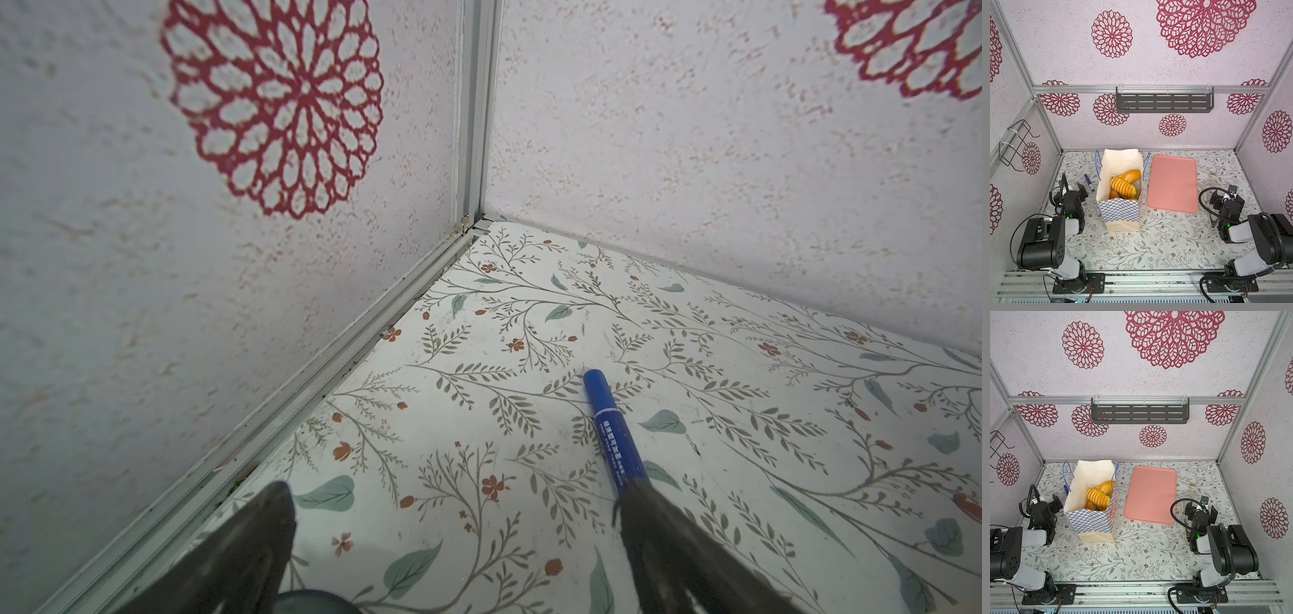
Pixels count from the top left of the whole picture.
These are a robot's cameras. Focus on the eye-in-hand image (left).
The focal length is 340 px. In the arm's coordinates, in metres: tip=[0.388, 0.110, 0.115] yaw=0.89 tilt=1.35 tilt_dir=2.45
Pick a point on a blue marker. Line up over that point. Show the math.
Blue marker: pixel (611, 425)
Spot straight below the gripper: (455, 609)
Error right in the image ~ 0.100 m
Error up in the image ~ 0.082 m
Image right, in the arm's axes = (cos(yaw), sin(yaw)) = (cos(0.89), sin(0.89)) = (0.629, 0.777)
Image up, in the arm's axes = (-sin(yaw), cos(yaw)) = (-0.777, 0.629)
Move = error right * image right + error up * image up = 0.100 * (0.629, 0.777) + 0.082 * (-0.777, 0.629) = (-0.001, 0.129) m
Goal = tip + move = (0.388, 0.110) + (-0.001, 0.129) = (0.387, 0.239) m
Distance to move = sqrt((-0.001)**2 + 0.129**2) = 0.129 m
Lined up before the move (within 0.02 m)? 0.129 >= 0.02, so no
